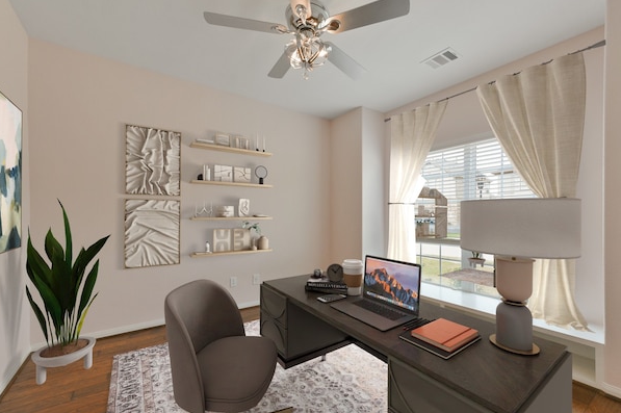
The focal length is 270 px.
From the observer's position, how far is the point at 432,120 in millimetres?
3247

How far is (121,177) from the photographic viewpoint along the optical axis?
275 cm

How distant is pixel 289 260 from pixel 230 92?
234cm

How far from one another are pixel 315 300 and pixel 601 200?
2.37m

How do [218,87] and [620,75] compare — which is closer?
[620,75]

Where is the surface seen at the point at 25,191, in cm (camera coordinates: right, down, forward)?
(-238, -12, 230)

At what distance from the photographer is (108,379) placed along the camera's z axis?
204 centimetres

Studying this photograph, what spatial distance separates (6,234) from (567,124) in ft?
14.0

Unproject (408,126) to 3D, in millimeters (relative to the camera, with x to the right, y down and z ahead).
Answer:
(1263, -1038, 3499)

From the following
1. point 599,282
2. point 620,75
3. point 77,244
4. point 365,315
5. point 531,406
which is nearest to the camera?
point 531,406

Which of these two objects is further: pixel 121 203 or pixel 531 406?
pixel 121 203

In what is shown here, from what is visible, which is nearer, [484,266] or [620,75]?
[620,75]

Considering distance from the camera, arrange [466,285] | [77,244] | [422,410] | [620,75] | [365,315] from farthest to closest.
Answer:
[466,285] → [77,244] → [620,75] → [365,315] → [422,410]

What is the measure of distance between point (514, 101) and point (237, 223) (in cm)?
320

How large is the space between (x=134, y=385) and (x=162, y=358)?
14.2 inches

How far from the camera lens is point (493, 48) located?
238 centimetres

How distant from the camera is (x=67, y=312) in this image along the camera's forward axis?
2299 mm

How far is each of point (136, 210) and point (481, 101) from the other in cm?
366

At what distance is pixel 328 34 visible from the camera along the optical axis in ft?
7.41

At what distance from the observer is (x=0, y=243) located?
1.83m

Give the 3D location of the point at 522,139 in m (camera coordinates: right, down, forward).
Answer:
(1.89, -0.59, 2.40)

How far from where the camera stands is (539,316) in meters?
2.28

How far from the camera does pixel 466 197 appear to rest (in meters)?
3.05
